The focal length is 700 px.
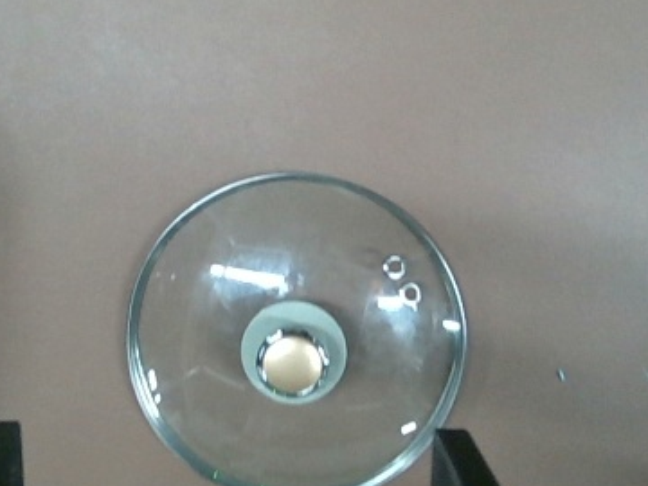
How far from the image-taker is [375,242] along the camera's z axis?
0.499 m

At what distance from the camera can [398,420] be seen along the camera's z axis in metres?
0.519

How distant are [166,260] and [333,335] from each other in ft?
0.435

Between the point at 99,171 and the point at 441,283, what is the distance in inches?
10.10

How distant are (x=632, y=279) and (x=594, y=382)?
0.078m

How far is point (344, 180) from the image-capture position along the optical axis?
19.40 inches

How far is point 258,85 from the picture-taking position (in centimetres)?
48.2

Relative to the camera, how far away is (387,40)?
0.479m

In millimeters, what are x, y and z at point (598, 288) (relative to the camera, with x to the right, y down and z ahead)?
(192, 31, 507)

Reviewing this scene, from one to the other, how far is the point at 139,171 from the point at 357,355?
0.671 ft

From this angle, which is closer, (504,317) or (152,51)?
(152,51)

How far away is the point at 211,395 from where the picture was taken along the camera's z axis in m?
0.514

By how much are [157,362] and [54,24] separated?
25.4cm

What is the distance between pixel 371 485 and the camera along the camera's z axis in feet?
1.717

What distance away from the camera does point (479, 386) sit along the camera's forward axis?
516 millimetres

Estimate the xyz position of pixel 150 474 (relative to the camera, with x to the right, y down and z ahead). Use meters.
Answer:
(-0.131, 0.172, 0.522)

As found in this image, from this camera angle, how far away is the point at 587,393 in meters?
0.518

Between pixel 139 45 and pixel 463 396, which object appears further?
pixel 463 396

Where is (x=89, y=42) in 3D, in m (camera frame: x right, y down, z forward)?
(-0.166, -0.142, 0.475)

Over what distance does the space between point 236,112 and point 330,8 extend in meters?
0.097
